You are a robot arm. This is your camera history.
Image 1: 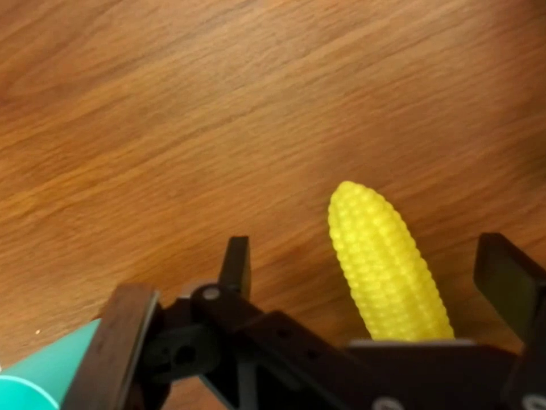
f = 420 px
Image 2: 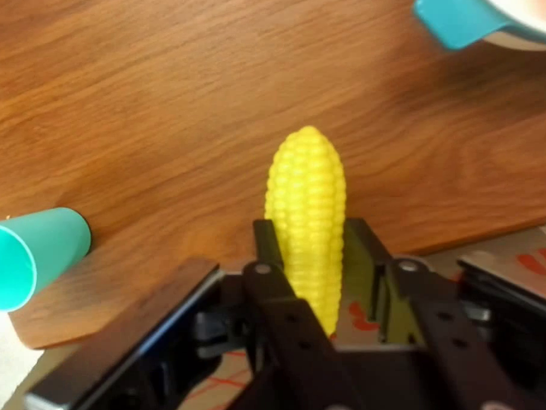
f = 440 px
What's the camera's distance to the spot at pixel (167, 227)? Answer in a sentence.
The estimated depth of the spot at pixel (167, 227) from the camera is 274 mm.
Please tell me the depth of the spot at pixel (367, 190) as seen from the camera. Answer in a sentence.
The distance from the camera to the spot at pixel (367, 190) comes out to 253 mm.
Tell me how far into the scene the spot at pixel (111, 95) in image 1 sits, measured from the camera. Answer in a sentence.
The range from the camera to the spot at pixel (111, 95) in image 1 is 207 mm.
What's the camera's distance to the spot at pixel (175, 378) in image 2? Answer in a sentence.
The depth of the spot at pixel (175, 378) in image 2 is 105 mm.
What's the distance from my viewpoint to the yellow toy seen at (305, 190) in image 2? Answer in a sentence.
Judging by eye, the yellow toy seen at (305, 190) in image 2 is 167 mm from the camera.
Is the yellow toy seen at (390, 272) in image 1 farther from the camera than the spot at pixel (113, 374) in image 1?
yes
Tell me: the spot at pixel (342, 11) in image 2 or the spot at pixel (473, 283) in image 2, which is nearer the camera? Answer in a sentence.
Out of the spot at pixel (342, 11) in image 2 and the spot at pixel (473, 283) in image 2, closest to the camera is the spot at pixel (473, 283) in image 2.
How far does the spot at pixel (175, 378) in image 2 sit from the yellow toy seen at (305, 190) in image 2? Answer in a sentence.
From the yellow toy seen at (305, 190) in image 2 to the spot at pixel (175, 378) in image 2 it is 86 mm.
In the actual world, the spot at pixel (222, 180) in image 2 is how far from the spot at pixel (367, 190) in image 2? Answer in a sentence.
The distance from the spot at pixel (222, 180) in image 2 to the spot at pixel (367, 190) in image 2 is 84 mm.
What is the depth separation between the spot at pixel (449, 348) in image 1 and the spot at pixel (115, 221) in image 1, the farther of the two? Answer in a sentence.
The depth gap between the spot at pixel (449, 348) in image 1 and the farther spot at pixel (115, 221) in image 1 is 122 mm.
